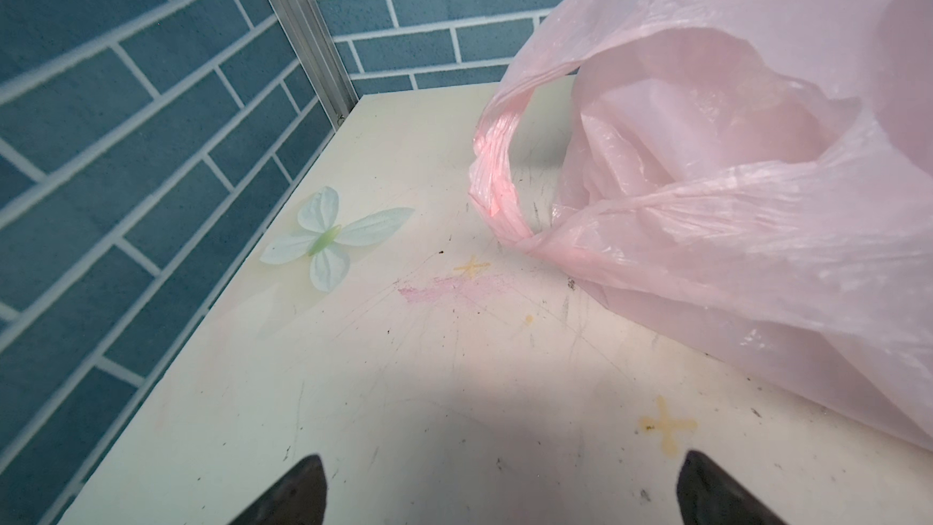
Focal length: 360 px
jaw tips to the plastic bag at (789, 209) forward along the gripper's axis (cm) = 2
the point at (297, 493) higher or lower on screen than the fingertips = lower
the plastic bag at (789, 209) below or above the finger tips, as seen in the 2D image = above
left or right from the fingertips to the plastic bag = right
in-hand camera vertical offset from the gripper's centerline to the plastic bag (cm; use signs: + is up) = 6
